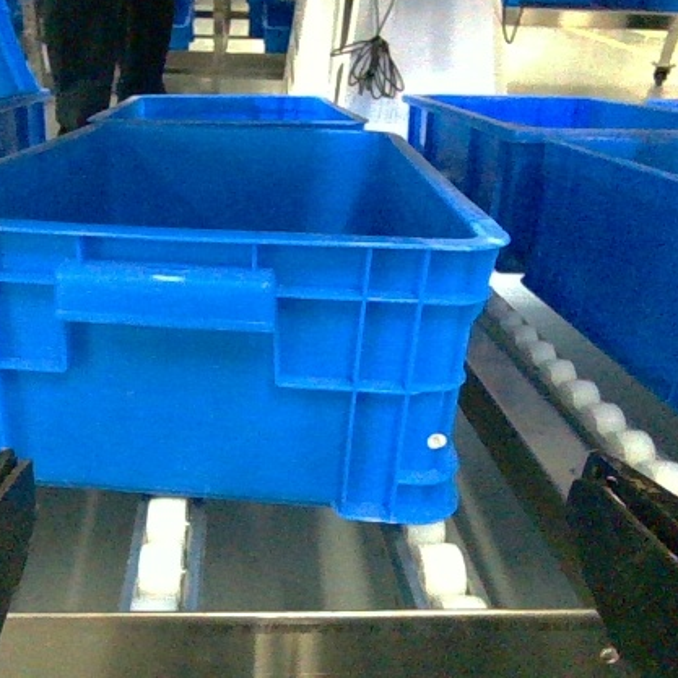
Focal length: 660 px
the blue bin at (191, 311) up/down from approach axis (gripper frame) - 8.5 centimeters down
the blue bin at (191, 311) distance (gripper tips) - 20.2 centimeters
